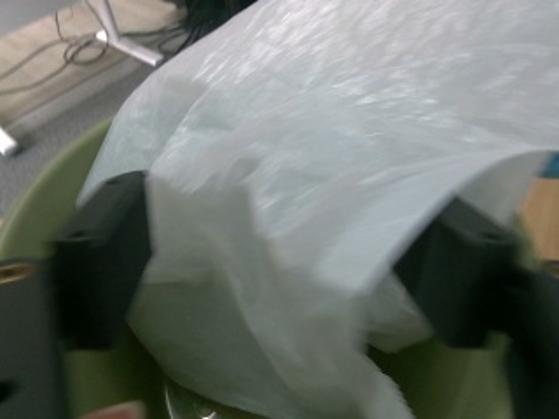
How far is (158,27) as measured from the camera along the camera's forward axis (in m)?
2.001

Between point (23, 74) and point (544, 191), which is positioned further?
point (23, 74)

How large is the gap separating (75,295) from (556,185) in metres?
0.482

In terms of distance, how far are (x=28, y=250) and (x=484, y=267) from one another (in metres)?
0.178

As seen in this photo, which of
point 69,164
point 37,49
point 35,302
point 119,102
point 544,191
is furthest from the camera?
point 37,49

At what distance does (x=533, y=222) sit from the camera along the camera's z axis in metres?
0.395

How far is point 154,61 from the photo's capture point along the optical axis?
1.746 meters

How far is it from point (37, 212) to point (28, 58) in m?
2.171

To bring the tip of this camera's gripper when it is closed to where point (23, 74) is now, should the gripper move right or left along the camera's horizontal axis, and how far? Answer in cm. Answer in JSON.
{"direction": "left", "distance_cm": 124.4}

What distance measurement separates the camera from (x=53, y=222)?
17.8cm

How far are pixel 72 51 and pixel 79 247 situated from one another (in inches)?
87.07

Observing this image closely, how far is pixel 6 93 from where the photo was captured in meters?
1.644

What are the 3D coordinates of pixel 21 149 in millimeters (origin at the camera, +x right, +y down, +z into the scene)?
(-1017, -238, 1405)

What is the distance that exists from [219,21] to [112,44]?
23.60 inches

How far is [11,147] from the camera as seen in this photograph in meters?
1.360

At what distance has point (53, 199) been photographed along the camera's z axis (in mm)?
179

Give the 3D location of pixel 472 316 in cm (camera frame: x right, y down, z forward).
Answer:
(3.8, 2.1, 7.9)

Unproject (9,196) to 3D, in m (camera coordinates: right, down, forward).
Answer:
(-0.951, -0.046, 1.250)

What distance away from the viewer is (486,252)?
7.3 centimetres

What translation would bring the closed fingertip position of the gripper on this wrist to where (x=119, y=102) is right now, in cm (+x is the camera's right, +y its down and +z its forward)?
(-69.1, -46.3, 148.2)

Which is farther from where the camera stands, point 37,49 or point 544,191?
point 37,49

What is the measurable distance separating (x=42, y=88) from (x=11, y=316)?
6.572 ft

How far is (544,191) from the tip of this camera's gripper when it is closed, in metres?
0.417

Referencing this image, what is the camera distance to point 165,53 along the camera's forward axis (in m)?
1.825

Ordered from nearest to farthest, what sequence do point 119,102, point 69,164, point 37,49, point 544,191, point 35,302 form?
point 35,302
point 69,164
point 544,191
point 119,102
point 37,49

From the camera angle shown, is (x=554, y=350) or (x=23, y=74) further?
(x=23, y=74)

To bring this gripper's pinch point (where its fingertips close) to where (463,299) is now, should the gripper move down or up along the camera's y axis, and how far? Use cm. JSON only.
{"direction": "down", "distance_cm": 2.3}
